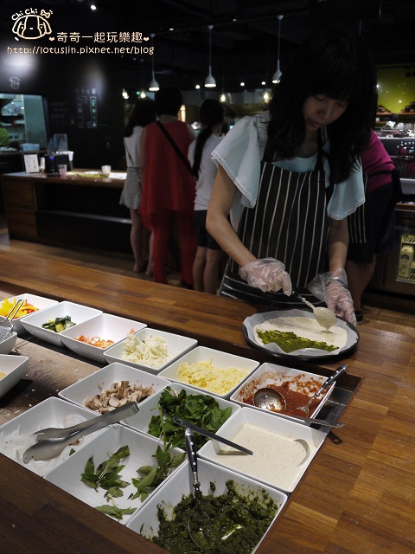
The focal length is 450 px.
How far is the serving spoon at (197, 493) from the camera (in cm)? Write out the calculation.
Edges: (191, 430), (197, 547)
Actual size across the line of sight ≈ 19.3 cm
Size in pixels = √((197 − 191)² + (547 − 430)²) = 117 px
Distance from the camera = focal length × actual size ÷ size in pixels = 450 × 19.3 ÷ 117 = 74.2 cm
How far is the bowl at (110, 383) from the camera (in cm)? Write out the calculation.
Edges: (58, 395), (168, 381)
Actual size across the line of sight ≈ 23.8 cm
Size in pixels = √((168 − 58)² + (395 − 381)²) = 111 px
Distance from the camera = focal length × actual size ÷ size in pixels = 450 × 23.8 ÷ 111 = 96.5 cm
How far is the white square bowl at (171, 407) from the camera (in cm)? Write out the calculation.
Edges: (124, 423), (236, 408)
Actual size across the line of sight ≈ 23.3 cm
Size in pixels = √((236 − 124)² + (423 − 408)²) = 113 px
Distance from the camera = focal length × actual size ÷ size in pixels = 450 × 23.3 ÷ 113 = 92.8 cm
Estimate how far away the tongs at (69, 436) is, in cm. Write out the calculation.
Edges: (25, 450), (137, 412)
Actual size across the line of sight ≈ 21.9 cm
Size in pixels = √((137 − 25)² + (450 − 412)²) = 118 px
Distance from the camera = focal length × actual size ÷ size in pixels = 450 × 21.9 ÷ 118 = 83.5 cm
